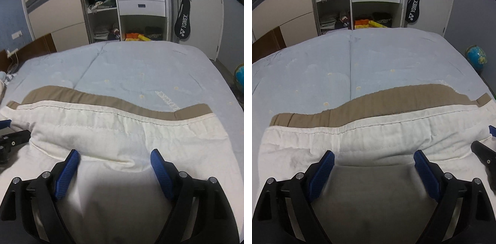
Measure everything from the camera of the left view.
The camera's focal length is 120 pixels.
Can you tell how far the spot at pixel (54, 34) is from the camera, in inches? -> 37.5 inches
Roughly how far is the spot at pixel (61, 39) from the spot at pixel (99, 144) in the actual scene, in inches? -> 60.9 inches
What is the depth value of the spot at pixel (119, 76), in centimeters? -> 34.5 centimeters
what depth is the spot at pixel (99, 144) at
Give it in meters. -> 0.124 meters
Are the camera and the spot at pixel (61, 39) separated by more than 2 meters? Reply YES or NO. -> NO
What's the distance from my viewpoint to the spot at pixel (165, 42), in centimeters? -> 54.1 centimeters
